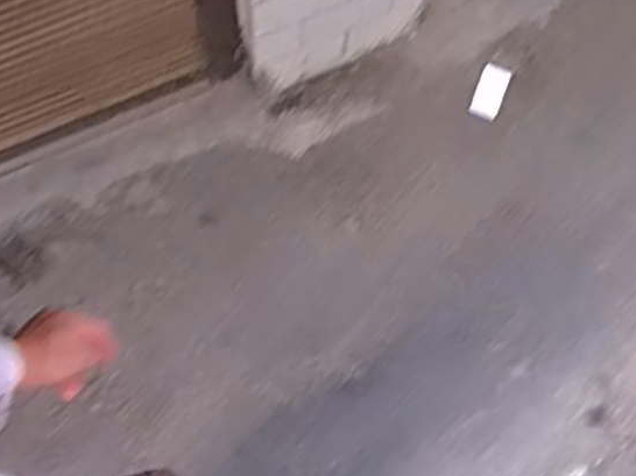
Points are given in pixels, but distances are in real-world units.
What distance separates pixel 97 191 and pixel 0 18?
1.460 feet

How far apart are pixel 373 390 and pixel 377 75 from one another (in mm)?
686

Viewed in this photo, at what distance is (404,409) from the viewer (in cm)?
153.5

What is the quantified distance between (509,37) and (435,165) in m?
0.361

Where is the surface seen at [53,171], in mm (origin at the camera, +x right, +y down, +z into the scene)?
(-552, -138, 1617)

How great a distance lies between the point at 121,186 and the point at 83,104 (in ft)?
0.609

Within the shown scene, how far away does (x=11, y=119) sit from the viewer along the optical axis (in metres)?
1.506

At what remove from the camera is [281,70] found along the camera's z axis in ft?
5.320

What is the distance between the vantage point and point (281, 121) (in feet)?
5.501

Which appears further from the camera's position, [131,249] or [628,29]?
[628,29]

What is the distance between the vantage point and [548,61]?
1747 mm

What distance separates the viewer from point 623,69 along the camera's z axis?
175.8 cm

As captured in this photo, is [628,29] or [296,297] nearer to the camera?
[296,297]

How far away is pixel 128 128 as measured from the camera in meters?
1.657

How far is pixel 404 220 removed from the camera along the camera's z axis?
161.7cm

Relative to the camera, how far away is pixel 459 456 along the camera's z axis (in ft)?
4.956

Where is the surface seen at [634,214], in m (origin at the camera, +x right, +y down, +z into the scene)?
(0.675, -0.050, 1.669)

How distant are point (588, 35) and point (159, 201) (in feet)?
3.377

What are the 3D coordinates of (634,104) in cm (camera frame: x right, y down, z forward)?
(70.4, -29.8, 173.8)

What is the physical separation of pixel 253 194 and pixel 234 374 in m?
0.376

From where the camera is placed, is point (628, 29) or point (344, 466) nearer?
point (344, 466)
